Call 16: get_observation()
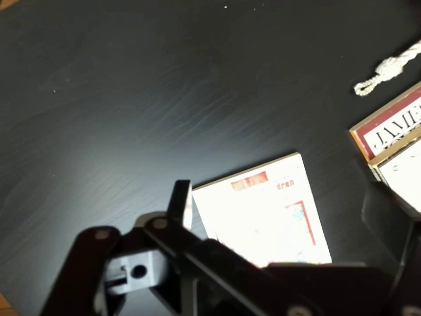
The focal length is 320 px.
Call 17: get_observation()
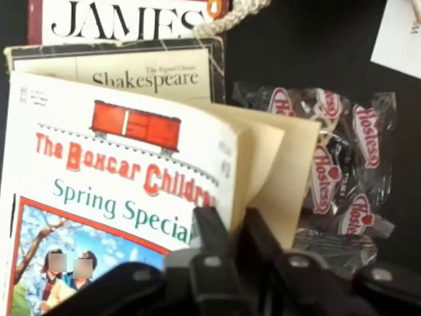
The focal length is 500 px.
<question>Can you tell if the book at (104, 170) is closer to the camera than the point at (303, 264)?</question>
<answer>no</answer>
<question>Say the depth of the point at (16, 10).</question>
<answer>25.5 centimetres</answer>
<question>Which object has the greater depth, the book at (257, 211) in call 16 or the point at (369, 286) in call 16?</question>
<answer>the book at (257, 211) in call 16</answer>
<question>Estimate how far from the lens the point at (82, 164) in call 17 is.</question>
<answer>19.5 centimetres</answer>
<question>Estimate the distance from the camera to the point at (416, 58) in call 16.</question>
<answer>37.1 centimetres</answer>
